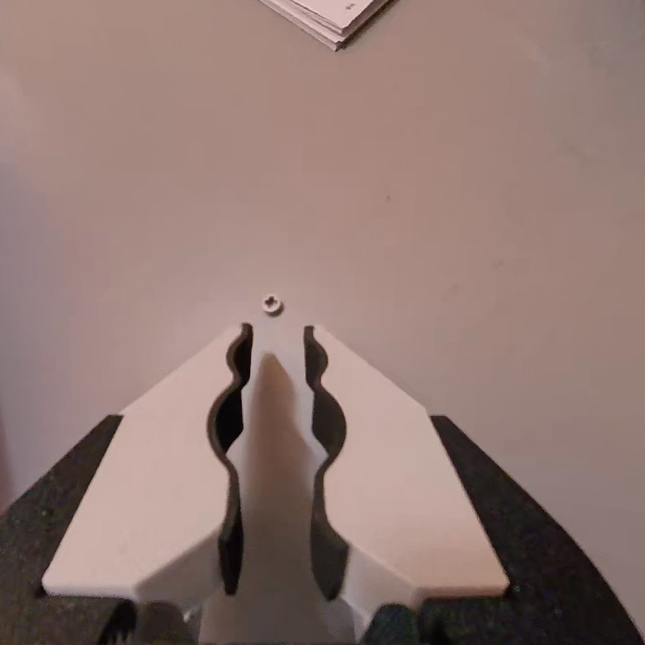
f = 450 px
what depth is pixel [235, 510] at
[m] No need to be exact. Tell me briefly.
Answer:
From the lens, pixel [235, 510] is about 0.07 m away.
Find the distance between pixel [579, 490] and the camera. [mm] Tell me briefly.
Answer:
From where the picture was taken, pixel [579, 490] is about 146 mm away.
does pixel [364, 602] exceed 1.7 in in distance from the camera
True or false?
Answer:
True
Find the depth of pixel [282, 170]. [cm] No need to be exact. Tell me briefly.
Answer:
Seen from the camera, pixel [282, 170] lies at a depth of 20 cm.
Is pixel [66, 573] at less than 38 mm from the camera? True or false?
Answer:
False
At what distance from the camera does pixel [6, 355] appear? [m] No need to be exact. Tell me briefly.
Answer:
From the lens, pixel [6, 355] is about 0.17 m away.
